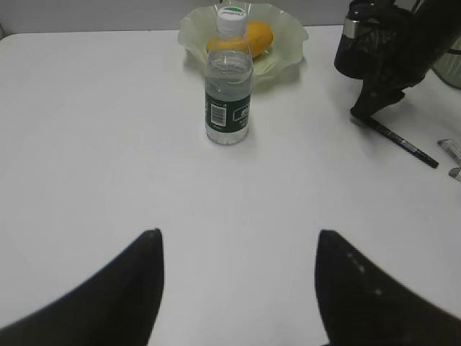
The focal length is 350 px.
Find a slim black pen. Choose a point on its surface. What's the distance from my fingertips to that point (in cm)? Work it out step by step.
Where the fingertips would meet: pixel (238, 265), depth ≈ 12.0 cm
Slim black pen: pixel (370, 122), depth ≈ 49.8 cm
Ahead = object depth - fingertip depth = 49.8 - 12.0 = 37.8 cm
Right of the fingertips ≈ 19.3 cm
Down from the fingertips ≈ -9.0 cm
Straight-line distance = sqrt(ahead^2 + right^2 + down^2) = sqrt(37.8^2 + 19.3^2 + (-9.0)^2) = 43.4 cm
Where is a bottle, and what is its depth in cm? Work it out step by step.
Pixel: (229, 63)
Edge pixels: (205, 75), (252, 75)
Size in the image = 252 - 205 = 47 px
Real size ≈ 5.3 cm
Depth = focal length * real size / size in the image = 350 * 5.3 / 47 = 39.5 cm
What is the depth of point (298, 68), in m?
0.60
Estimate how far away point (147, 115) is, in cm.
50.2
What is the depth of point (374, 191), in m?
0.42
